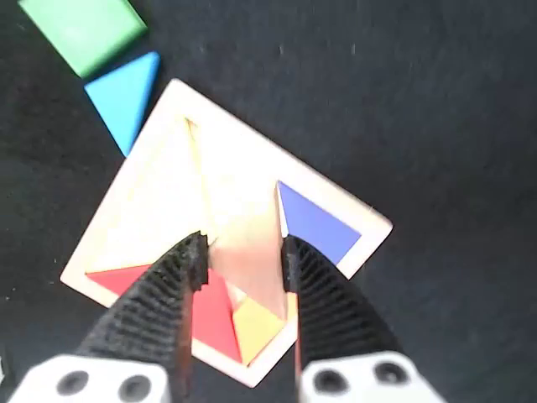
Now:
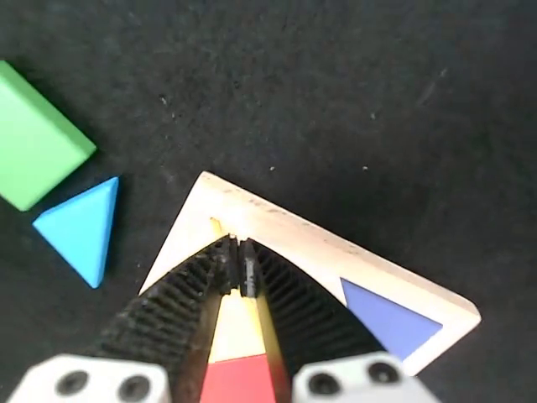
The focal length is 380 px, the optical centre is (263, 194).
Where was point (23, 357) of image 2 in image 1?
[43, 256]
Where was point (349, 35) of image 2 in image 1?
out of view
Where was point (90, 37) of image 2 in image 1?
out of view
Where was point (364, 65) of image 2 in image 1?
out of view
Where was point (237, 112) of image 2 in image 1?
out of view
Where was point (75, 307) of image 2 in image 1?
[102, 195]
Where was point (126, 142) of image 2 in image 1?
[169, 23]
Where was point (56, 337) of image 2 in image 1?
[79, 230]
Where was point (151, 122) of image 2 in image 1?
[191, 5]
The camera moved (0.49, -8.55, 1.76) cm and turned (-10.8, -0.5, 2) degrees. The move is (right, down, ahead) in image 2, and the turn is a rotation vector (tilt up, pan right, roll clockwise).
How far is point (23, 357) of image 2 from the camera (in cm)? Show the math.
Same point in image 1: (43, 256)
Lens distortion: small
Without the rotation = (43, 256) rotated by (10.8, 0.5, -2) degrees = (52, 191)
Shift in y = 191 - 357 = -166 px
Pixels from centre = 191 - 194 = -3 px
Depth = (focal length * move down - pixels from centre * move ahead) / shift = (380 * (-8.55) - (-3) * 1.76) / (-166) = (-3249 - (-5.28)) / (-166) = -3243.72 / (-166) = 19.5 cm
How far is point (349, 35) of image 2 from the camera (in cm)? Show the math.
Same point in image 1: out of view, so can't triangulate
Depth ≈ 11.4 cm
